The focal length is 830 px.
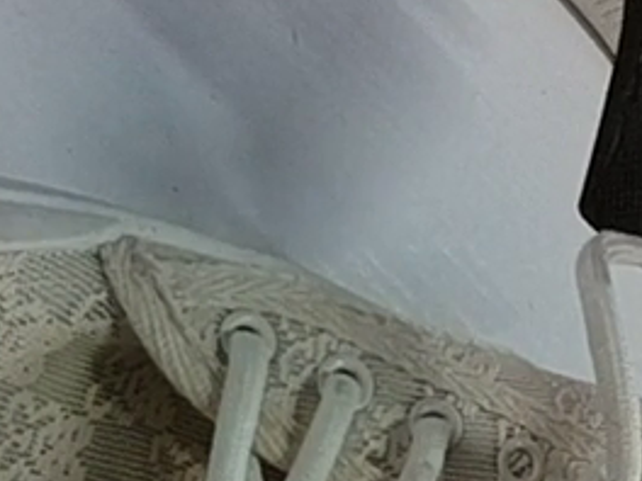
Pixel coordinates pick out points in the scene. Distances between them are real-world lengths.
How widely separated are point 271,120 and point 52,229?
0.090 meters

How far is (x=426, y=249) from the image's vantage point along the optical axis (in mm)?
206

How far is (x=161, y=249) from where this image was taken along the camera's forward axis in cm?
11.9

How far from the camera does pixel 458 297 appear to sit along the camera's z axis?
0.208m

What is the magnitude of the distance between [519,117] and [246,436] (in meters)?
0.163

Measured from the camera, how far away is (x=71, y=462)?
0.377ft

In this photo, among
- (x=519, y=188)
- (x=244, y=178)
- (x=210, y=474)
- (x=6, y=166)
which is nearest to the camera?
(x=210, y=474)

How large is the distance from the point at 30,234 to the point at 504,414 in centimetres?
7.7

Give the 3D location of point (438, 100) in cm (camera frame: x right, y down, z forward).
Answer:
(3.2, -3.8, 22.3)

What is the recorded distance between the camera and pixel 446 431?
12.2 centimetres

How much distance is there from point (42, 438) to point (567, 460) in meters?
0.082

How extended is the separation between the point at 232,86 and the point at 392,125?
1.78 inches

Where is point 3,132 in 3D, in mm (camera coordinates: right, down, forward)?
(-63, -22, 156)

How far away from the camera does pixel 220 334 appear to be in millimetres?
115

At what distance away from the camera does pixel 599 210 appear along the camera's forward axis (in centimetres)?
13.3

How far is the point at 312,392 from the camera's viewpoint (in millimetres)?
118

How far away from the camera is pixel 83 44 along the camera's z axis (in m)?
0.170

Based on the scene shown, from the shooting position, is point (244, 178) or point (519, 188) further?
point (519, 188)

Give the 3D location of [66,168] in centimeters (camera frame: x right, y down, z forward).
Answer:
(-5.1, -1.5, 16.1)

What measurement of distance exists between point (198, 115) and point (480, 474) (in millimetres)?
101

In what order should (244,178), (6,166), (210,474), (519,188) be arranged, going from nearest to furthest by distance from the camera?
(210,474), (6,166), (244,178), (519,188)

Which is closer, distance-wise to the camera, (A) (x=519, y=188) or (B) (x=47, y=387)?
(B) (x=47, y=387)

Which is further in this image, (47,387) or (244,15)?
(244,15)
